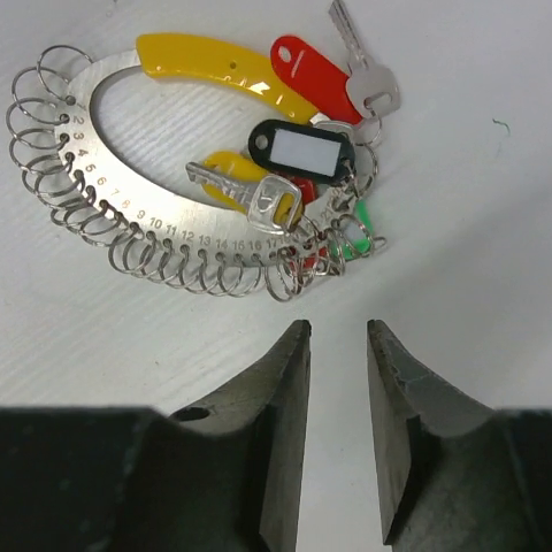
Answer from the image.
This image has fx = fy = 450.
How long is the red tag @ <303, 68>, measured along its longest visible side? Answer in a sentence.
It's about 4 centimeters long.
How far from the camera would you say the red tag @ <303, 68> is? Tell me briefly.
Depth: 19 centimeters.
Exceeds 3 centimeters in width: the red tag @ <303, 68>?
No.
